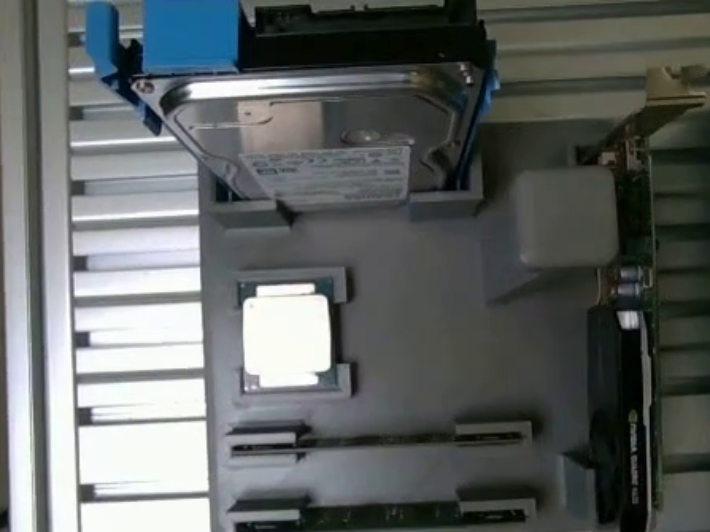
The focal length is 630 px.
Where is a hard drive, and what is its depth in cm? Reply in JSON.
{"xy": [324, 110], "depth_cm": 18.6}
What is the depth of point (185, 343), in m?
0.33
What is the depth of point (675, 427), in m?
0.32
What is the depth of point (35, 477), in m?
0.32
